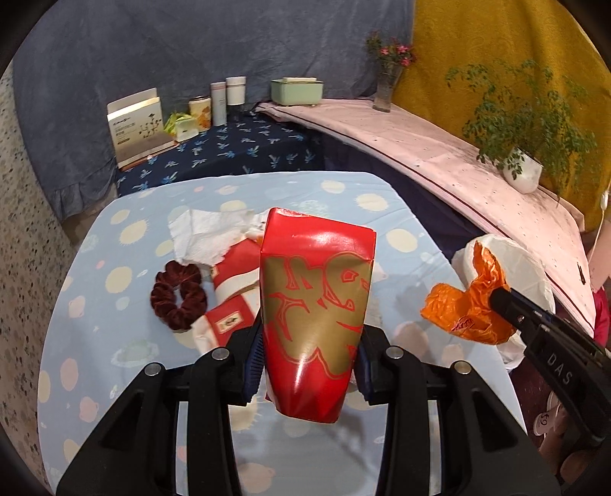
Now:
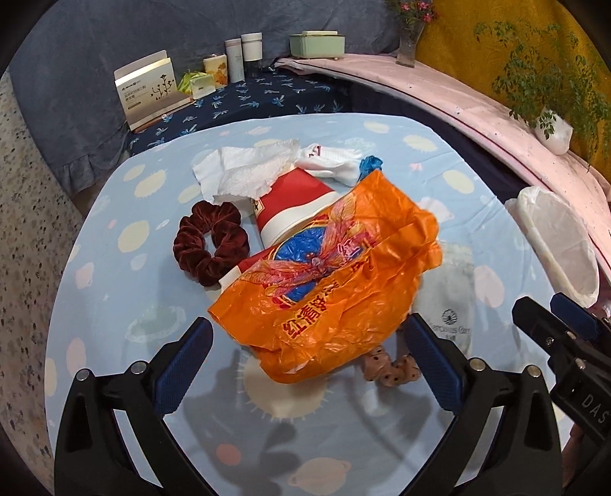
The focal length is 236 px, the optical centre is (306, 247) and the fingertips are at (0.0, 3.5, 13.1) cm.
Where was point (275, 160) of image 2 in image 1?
[230, 231]
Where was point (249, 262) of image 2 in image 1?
[211, 313]
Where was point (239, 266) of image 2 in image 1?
[205, 315]
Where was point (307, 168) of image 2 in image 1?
[256, 239]
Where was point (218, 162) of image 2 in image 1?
[189, 223]
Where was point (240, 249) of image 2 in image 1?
[199, 304]
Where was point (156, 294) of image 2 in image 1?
[136, 332]
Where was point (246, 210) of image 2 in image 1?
[207, 270]
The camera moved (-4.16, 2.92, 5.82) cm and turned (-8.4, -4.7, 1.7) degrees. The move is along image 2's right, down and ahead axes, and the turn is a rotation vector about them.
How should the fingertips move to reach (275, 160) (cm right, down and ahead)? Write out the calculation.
Match in image 1: (230, 231)
Lens distortion: too large to triangulate
Depth ≈ 22.4 cm
Right of the camera ≈ -3.1 cm
Down from the camera ≈ -8.8 cm
From the fingertips = (right, down, depth) - fingertips = (-3.1, -8.8, 22.4) - (0.0, 3.5, 13.1) = (-3.1, -12.3, 9.3) cm
Between the fingers? no
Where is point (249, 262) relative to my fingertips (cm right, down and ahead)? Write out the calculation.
Match in image 1: (211, 313)
Lens distortion: too large to triangulate
Depth ≈ 16.6 cm
Right of the camera = (x - centre x) * depth / focal length = (249 - 306) * 16.6 / 236 = -4.0 cm
Down from the camera = (y - centre y) * depth / focal length = (262 - 247) * 16.6 / 236 = 1.1 cm
From the fingertips = (right, down, depth) - fingertips = (-4.0, 1.1, 16.6) - (0.0, 3.5, 13.1) = (-4.0, -2.4, 3.5) cm
Between the fingers? no
